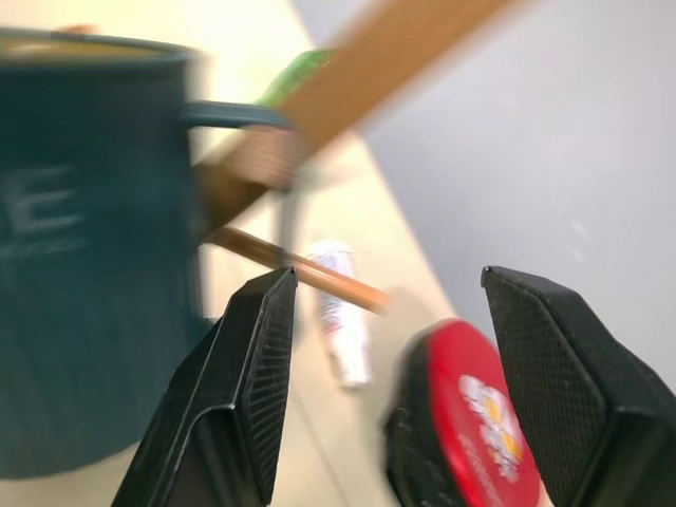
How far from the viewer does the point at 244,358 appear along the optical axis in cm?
6.5

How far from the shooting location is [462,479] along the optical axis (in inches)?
10.06

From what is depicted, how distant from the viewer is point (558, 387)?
68 millimetres

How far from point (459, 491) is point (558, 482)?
0.727ft

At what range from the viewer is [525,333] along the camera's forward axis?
79 millimetres

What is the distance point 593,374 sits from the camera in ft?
0.198

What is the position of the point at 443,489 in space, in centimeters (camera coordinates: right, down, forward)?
(6.9, 14.8, 25.9)

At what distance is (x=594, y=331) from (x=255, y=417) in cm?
5.7

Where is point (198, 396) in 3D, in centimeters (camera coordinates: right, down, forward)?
(-2.0, 2.1, 6.0)

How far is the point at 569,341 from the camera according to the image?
0.065m

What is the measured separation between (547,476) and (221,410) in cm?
5.7

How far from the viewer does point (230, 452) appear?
0.061 meters

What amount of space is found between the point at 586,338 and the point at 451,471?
230mm

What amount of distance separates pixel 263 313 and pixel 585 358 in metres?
0.052

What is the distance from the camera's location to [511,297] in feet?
0.283

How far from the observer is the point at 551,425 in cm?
7.0

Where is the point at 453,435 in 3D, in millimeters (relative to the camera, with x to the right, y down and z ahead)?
(79, 118, 268)
